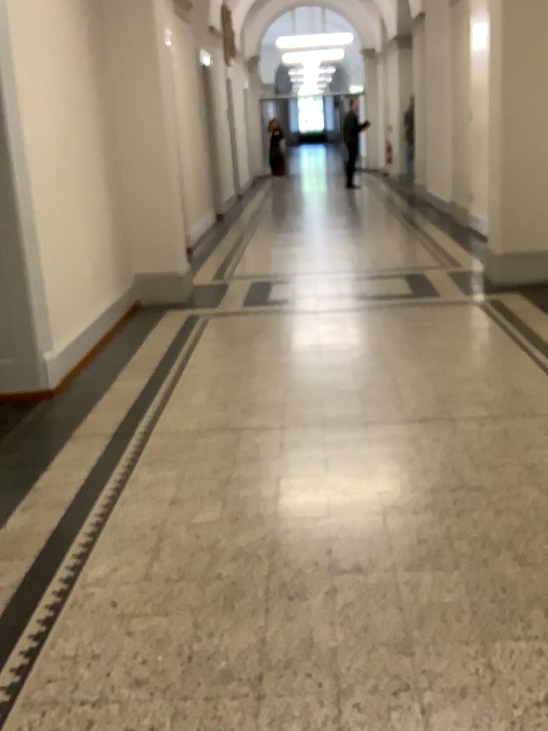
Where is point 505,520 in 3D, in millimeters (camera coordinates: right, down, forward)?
(813, 542, 3123)

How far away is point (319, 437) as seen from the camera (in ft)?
13.2

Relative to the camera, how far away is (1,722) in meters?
2.23

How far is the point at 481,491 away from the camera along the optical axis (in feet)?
11.1

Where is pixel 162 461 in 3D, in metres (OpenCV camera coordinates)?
(-0.48, 0.41, 3.86)

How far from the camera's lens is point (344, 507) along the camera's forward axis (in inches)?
130

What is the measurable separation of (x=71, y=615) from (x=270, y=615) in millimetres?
598

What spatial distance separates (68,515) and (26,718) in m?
1.19

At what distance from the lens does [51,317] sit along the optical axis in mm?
5021

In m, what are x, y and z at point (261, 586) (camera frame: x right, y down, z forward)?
(-0.04, 0.68, 2.79)

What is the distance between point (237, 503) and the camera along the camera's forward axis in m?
3.41

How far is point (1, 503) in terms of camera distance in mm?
3540

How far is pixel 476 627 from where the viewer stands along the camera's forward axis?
2484 millimetres

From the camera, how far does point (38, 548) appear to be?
3.13 metres
